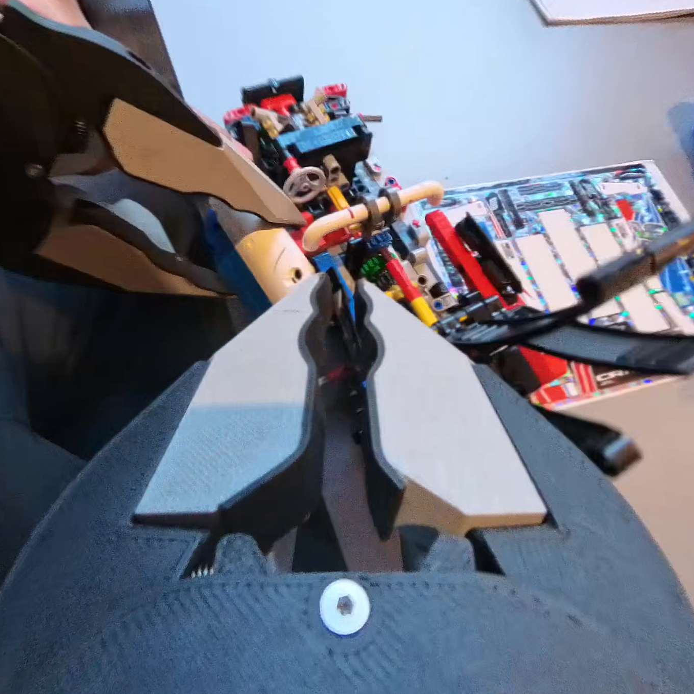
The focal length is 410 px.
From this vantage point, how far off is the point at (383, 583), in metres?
Looks like 0.054 metres.

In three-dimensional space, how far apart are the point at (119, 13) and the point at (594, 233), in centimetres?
It comes to 171.9 centimetres.

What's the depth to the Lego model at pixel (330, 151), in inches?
The depth is 7.8 inches.

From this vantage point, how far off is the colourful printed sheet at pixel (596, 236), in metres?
It's 0.281 metres away.

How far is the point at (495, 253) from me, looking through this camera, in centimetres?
It's roughly 18.1 centimetres from the lens.

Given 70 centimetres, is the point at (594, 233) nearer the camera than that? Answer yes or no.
yes

